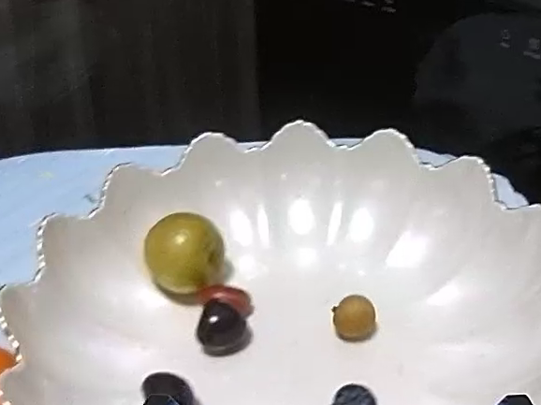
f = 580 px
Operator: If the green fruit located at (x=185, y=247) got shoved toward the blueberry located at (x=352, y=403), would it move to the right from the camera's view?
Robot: yes
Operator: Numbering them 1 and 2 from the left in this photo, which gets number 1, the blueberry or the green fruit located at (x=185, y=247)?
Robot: the green fruit
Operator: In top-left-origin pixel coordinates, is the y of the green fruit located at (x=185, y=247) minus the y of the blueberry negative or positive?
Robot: negative
